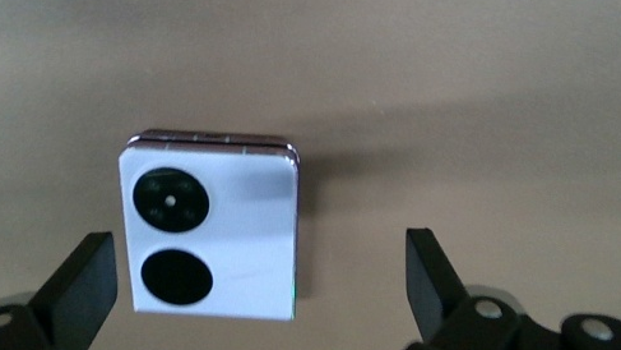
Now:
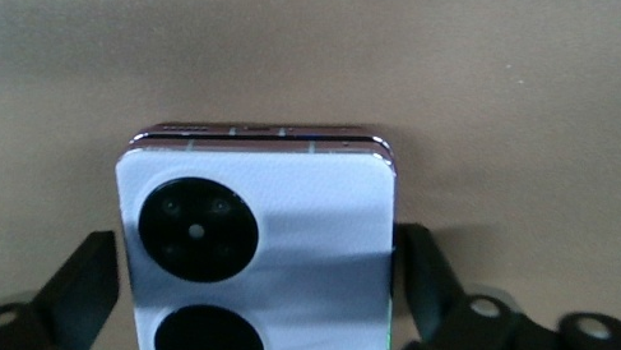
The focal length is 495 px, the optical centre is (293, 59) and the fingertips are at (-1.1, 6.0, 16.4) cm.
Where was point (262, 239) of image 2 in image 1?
[212, 207]
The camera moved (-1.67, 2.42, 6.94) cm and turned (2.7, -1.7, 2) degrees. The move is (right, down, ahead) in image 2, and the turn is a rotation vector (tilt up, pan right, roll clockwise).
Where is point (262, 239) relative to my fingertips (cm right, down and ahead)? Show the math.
In image 1: (212, 207)
Lens distortion: small
Corrected for the turn = (212, 207) rotated by (-2.7, 1.7, -2) degrees = (232, 235)
Disparity in x = 232 − 262 = -30 px
Pixels from centre = 232 − 293 = -61 px
Depth = (focal length × move right − pixels from centre × move ahead) / disparity = (495 × (-1.67) − (-61) × 6.94) / (-30) = (-826.65 − (-423.34)) / (-30) = -403.31 / (-30) = 13.4 cm
Right of the camera = (x − centre x) × depth / focal length = (262 − 293) × 13.4 / 495 = -0.8 cm
Down from the camera = (y − centre y) × depth / focal length = (239 − 59) × 13.4 / 495 = 4.9 cm
Offset = (right, down, depth) − fingertips = (-0.8, 4.9, 13.4) − (-1.1, 6.0, 16.4) = (0.3, -1.1, -3.0) cm
Between the fingers? maybe
